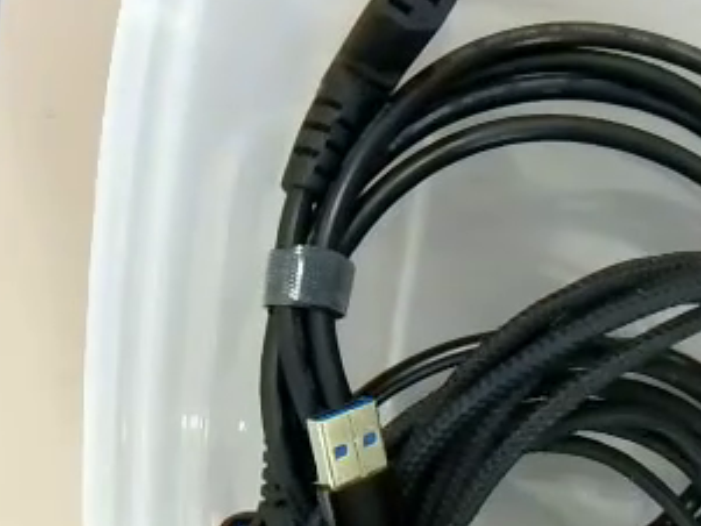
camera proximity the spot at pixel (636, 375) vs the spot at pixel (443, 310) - The spot at pixel (636, 375).
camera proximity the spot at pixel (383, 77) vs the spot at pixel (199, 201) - The spot at pixel (199, 201).
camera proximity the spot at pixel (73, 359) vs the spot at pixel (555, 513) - The spot at pixel (555, 513).
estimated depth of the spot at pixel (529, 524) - 0.215 m.
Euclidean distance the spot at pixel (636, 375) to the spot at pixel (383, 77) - 0.086 m.
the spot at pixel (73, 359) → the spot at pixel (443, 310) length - 0.116 m.
